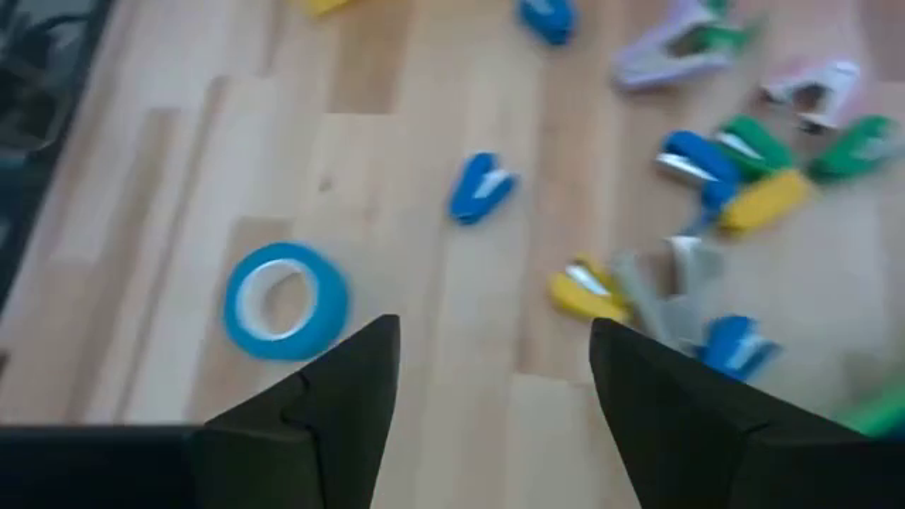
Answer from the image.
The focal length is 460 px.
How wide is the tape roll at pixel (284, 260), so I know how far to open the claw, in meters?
0.064 m.
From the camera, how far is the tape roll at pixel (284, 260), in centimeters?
24.5 cm.
